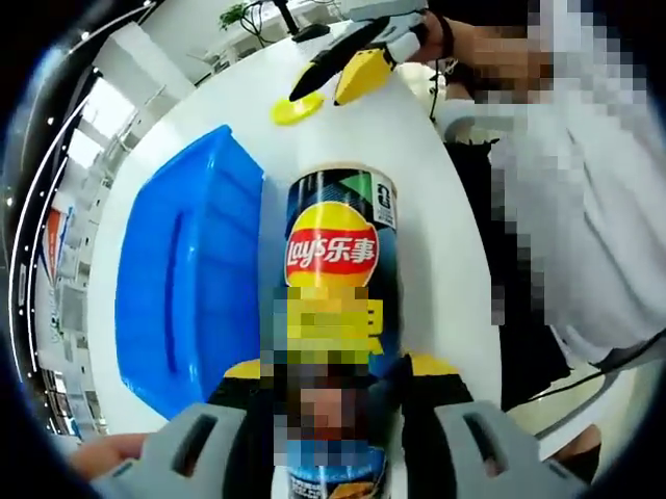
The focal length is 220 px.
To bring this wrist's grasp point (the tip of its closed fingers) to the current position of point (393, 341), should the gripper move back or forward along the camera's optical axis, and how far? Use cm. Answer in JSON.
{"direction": "back", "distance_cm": 3.6}

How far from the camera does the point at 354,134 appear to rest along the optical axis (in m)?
0.19

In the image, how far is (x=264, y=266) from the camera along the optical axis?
0.18 m

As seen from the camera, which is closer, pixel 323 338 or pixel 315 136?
pixel 323 338

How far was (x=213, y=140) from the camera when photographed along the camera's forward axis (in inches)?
5.63

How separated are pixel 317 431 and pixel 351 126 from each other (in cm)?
23.8

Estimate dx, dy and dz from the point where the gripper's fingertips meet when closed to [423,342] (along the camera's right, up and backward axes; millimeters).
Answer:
(57, -8, -4)

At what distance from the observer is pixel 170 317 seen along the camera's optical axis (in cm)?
18.9

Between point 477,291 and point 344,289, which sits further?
point 477,291

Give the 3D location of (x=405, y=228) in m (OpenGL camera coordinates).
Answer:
(0.047, 0.018, -0.153)

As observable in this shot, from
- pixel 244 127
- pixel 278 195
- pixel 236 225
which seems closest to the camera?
pixel 236 225

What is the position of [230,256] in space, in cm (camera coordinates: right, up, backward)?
(-7.6, -0.2, -13.7)

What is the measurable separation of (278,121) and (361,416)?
11.17 inches

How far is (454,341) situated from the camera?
0.403ft

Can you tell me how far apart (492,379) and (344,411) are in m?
0.11

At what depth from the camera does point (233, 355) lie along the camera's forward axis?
0.383 feet

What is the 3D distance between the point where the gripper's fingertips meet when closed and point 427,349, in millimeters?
61

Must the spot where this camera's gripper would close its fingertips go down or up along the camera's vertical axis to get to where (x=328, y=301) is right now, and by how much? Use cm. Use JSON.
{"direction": "up", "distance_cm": 3.2}

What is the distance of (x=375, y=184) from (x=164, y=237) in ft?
0.85

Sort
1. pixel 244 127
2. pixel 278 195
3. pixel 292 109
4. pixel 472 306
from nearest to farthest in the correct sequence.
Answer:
pixel 472 306 < pixel 278 195 < pixel 292 109 < pixel 244 127

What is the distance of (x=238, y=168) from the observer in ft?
0.52

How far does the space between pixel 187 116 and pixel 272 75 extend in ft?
0.89

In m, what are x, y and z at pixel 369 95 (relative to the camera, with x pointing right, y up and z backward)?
(0.034, 0.184, -0.205)

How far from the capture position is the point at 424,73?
1053mm

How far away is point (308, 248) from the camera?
0.09 m

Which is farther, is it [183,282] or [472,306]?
[183,282]

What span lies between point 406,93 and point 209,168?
21.8 centimetres
